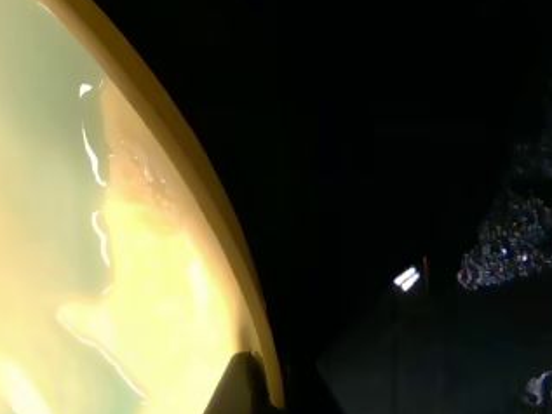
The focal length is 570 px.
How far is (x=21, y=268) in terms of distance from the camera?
0.099 metres

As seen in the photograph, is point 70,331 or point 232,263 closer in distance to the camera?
point 232,263

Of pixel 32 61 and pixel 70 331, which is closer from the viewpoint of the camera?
pixel 32 61

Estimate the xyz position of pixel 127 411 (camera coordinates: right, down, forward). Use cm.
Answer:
(-2.9, 4.0, 11.1)

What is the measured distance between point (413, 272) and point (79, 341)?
0.204 feet

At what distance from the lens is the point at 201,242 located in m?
0.087

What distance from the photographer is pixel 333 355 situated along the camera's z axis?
0.319 feet

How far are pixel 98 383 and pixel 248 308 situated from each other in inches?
1.67

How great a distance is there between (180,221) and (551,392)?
0.212ft

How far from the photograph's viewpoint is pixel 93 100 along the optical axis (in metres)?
0.080

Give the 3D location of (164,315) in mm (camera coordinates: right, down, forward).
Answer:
(-19, 19, 98)

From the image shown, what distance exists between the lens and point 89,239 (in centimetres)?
9.4

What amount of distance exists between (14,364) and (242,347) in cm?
5.1

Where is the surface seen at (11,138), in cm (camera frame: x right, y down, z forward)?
(-4.2, -1.1, 8.7)

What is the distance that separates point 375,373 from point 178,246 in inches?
1.58

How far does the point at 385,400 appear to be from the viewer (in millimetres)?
100

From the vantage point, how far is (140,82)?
74 millimetres

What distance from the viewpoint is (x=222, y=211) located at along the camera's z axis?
0.266 feet

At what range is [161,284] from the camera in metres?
0.095
